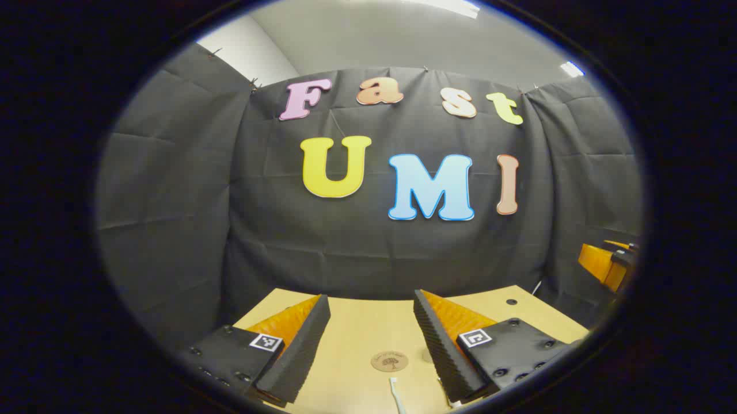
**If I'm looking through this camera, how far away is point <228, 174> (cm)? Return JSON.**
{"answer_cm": 90.9}

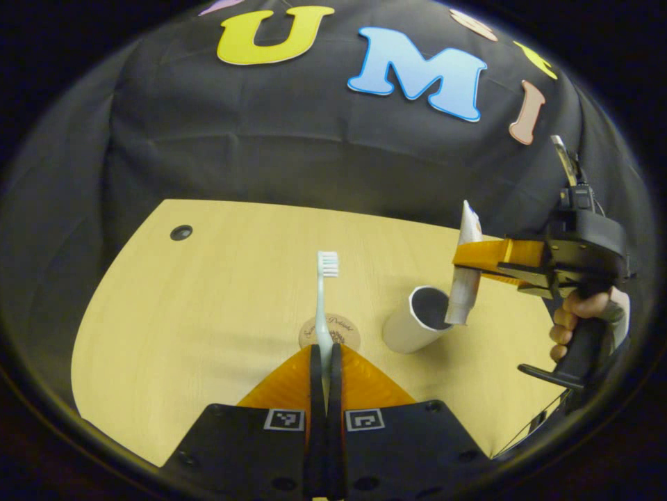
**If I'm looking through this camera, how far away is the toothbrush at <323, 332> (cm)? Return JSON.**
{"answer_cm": 14.5}

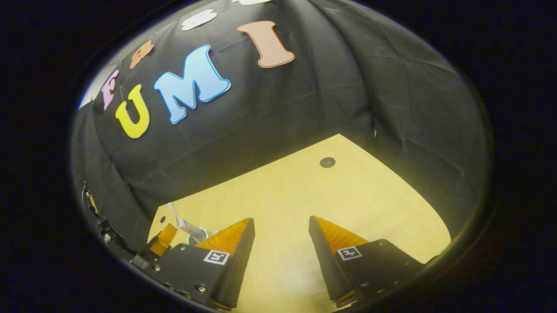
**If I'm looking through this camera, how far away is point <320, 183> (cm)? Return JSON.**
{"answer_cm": 42.7}

